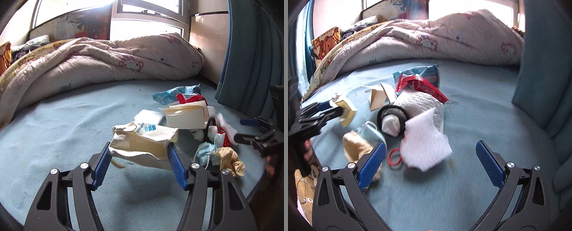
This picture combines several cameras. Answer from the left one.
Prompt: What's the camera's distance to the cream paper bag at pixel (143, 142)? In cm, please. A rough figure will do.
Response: I'd estimate 10 centimeters.

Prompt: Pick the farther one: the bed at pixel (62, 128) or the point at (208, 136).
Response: The bed at pixel (62, 128) is further away.

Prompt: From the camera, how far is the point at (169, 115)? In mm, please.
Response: 186 millimeters or so.

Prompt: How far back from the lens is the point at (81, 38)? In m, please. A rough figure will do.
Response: 0.39 meters from the camera.

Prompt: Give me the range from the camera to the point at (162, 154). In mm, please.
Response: I'd estimate 102 millimeters.

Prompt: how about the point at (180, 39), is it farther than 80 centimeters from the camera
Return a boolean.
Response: False

